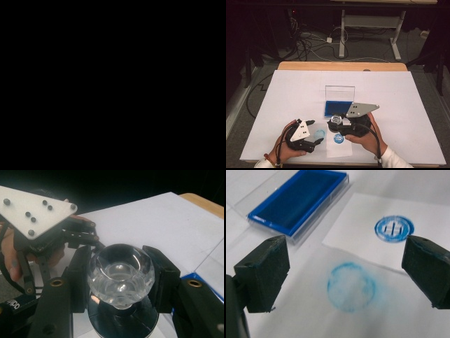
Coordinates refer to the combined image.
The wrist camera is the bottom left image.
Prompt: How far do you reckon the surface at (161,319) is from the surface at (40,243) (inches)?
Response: 8.0 inches

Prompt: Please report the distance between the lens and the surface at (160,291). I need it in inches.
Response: 3.2 inches

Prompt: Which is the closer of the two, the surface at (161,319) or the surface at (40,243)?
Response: the surface at (40,243)

